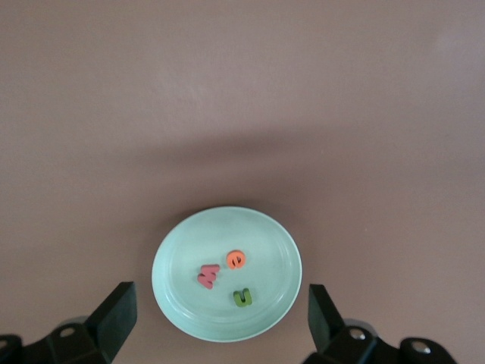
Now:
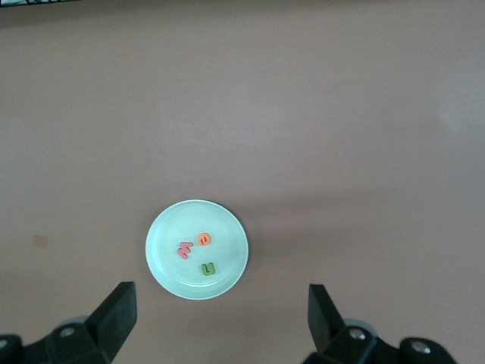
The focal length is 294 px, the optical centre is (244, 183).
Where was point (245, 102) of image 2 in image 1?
[293, 50]
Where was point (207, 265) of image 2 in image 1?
[241, 292]
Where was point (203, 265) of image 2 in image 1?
[235, 293]
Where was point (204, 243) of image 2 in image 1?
[236, 264]
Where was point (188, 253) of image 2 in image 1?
[213, 280]
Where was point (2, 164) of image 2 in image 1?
out of view
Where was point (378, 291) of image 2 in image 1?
[462, 304]
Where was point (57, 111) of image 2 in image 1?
out of view
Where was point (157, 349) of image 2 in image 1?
out of view
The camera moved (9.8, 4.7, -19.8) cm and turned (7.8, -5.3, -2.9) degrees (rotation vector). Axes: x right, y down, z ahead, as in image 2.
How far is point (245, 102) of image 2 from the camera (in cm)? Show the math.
In image 1: (293, 50)
Lens distortion: small
Corrected for the turn = (293, 50) rotated by (-7.8, 5.3, 2.9) degrees = (324, 97)
Disparity in x = 324 − 245 = 79 px
Pixels from centre = 324 − 244 = 80 px
Depth = (focal length × move right − pixels from centre × move ahead) ÷ disparity = (294 × 9.8 − 80 × (-19.8)) ÷ 79 = (2881.2 − (-1584)) ÷ 79 = 4465.2 ÷ 79 = 56.5 cm
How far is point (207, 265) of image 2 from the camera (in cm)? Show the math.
In image 1: (241, 292)
Lens distortion: small
Corrected for the turn = (241, 292) rotated by (-7.8, 5.3, 2.9) degrees = (262, 341)
Disparity in y = 341 − 265 = 76 px
Pixels from centre = 341 − 183 = 158 px
Depth = (focal length × move down − pixels from centre × move ahead) ÷ disparity = (294 × 4.7 − 158 × (-19.8)) ÷ 76 = (1381.8 − (-3128.4)) ÷ 76 = 4510.2 ÷ 76 = 59.3 cm
